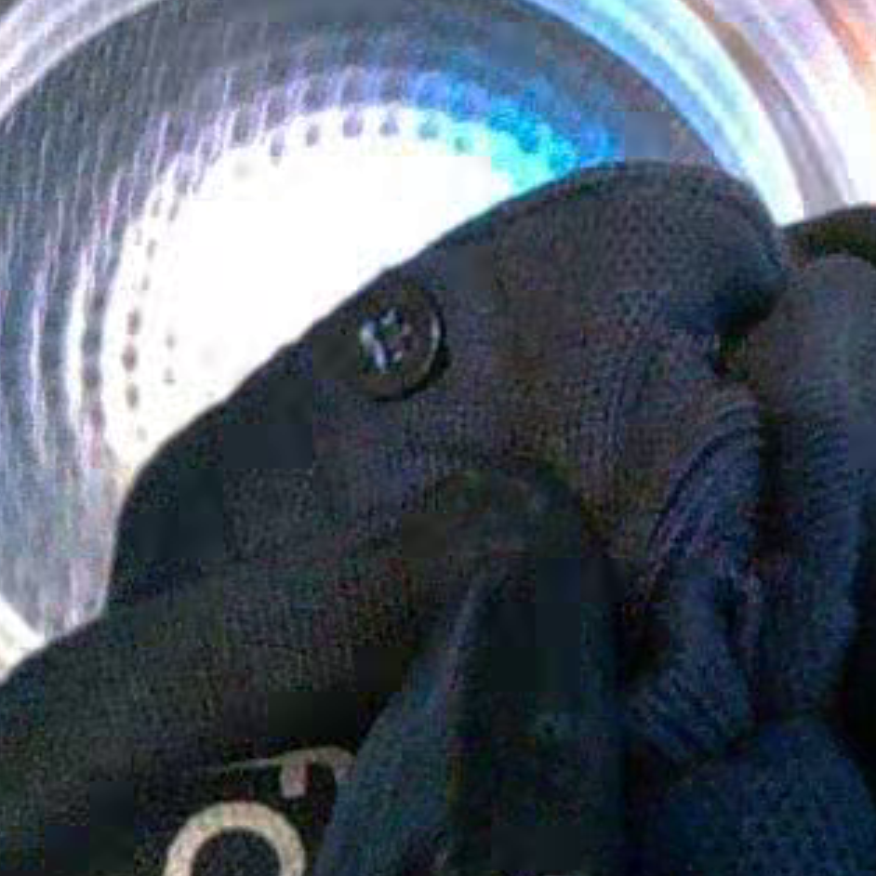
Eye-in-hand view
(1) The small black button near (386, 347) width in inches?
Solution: About 0.5 inches
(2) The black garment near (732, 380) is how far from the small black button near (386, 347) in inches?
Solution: About 1.5 inches
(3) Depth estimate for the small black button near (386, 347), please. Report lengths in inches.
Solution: About 4.4 inches
